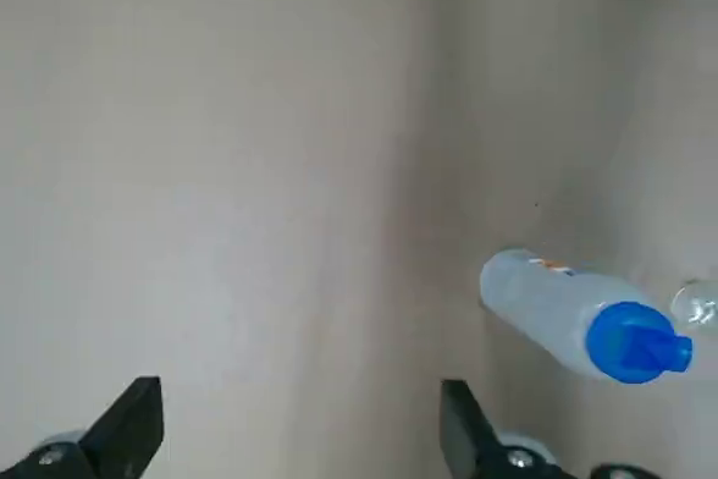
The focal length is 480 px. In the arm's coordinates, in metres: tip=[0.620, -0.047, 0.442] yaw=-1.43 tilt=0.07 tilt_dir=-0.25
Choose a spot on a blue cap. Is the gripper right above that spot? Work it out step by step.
Blue cap: at (635, 342)
Going straight down, the gripper lands at: (319, 250)
Gap right in the image ≈ 0.240 m
Gap up in the image ≈ -0.047 m
Image right, in the arm's axes = (cos(yaw), sin(yaw)) = (cos(-1.43), sin(-1.43)) = (0.140, -0.990)
Image up, in the arm's axes = (-sin(yaw), cos(yaw)) = (0.990, 0.140)
Move = gap right * image right + gap up * image up = 0.240 * (0.140, -0.990) + (-0.047) * (0.990, 0.140) = (-0.013, -0.244) m
Goal = tip + move = (0.620, -0.047) + (-0.013, -0.244) = (0.607, -0.291) m
Length of the move = sqrt((-0.013)^2 + (-0.244)^2) = 0.244 m
Lined up (within 0.02 m)? 0.244 >= 0.02, so no
